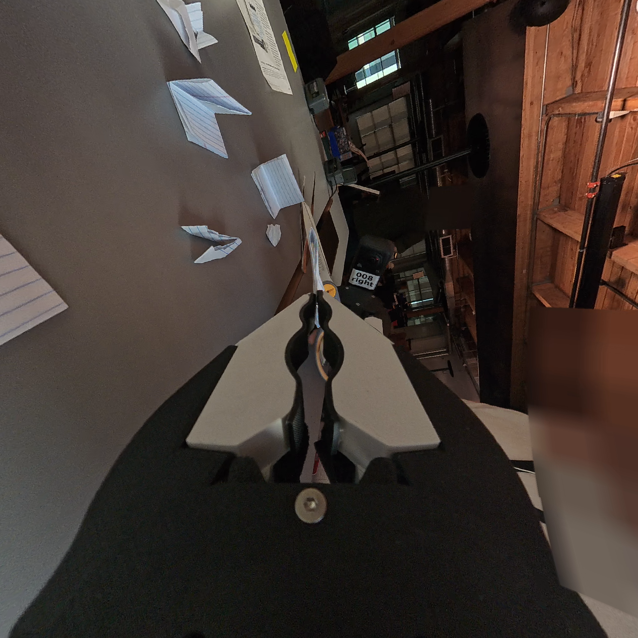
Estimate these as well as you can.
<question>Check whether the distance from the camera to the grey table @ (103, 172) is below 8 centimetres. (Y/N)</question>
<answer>N</answer>
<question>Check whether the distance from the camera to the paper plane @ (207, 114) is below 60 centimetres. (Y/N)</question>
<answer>Y</answer>
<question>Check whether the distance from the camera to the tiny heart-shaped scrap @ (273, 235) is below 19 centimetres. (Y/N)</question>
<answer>N</answer>
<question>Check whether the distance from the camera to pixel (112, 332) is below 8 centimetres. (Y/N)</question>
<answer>N</answer>
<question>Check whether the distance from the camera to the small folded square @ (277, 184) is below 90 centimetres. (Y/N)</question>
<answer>Y</answer>
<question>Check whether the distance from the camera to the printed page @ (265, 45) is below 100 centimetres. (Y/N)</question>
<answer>Y</answer>
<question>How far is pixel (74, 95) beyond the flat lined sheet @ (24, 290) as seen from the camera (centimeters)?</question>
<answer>roughly 4.1 centimetres</answer>
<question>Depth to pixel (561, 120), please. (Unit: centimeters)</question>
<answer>roughly 324.8 centimetres</answer>
